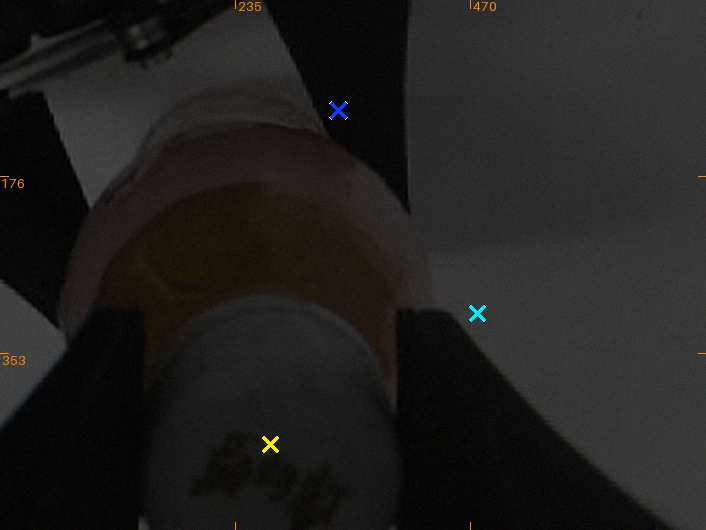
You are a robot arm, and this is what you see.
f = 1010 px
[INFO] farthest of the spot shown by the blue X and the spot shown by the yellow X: The spot shown by the blue X.
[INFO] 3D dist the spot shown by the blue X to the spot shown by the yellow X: 8.8 cm.
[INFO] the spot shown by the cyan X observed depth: 32.7 cm.
